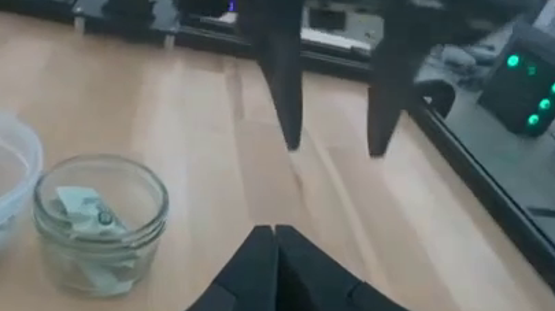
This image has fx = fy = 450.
The jar at (x=93, y=260) is approximately 64 millimeters in width.
